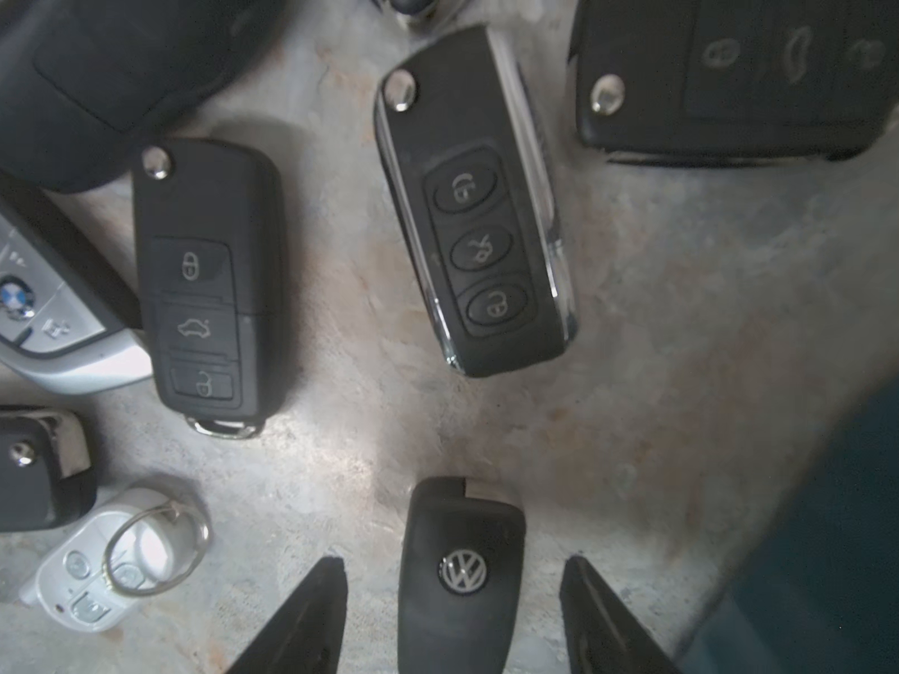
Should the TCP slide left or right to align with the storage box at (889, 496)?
I'm going with right.
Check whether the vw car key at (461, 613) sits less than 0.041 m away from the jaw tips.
yep
